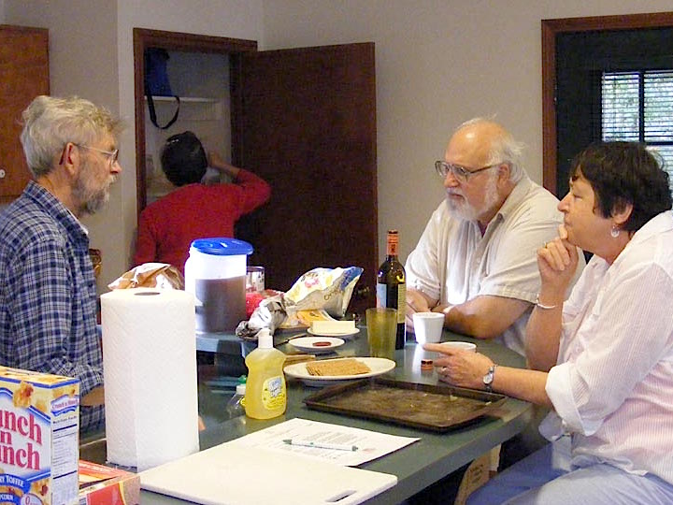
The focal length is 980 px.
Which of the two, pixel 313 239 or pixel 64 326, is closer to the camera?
pixel 64 326

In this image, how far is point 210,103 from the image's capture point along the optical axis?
5.40 metres

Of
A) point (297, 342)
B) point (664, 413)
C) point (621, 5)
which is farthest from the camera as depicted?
point (621, 5)

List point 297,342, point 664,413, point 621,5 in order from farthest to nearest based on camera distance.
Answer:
point 621,5
point 297,342
point 664,413

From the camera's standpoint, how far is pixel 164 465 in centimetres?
171

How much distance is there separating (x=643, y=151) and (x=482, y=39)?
247 centimetres

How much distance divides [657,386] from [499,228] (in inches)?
42.3

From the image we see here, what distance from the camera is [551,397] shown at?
2.16 metres

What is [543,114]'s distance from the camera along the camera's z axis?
451cm

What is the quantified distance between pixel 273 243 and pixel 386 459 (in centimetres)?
353

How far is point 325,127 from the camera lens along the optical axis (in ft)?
16.3

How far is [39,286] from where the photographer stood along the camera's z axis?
2262mm

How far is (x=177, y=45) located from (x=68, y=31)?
1.68 feet

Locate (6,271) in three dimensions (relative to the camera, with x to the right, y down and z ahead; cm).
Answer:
(-78, 5, 230)

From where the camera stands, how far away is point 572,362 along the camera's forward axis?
2.21m

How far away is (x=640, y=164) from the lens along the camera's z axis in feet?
7.56

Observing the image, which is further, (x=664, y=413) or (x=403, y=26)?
(x=403, y=26)

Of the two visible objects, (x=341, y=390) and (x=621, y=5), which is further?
(x=621, y=5)

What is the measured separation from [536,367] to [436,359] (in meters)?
0.35

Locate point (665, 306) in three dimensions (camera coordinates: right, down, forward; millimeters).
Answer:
(714, 116, 2115)

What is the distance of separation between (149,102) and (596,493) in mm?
3553

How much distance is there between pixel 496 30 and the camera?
4.64 m

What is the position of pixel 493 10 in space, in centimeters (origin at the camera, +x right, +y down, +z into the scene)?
(74, -115, 464)
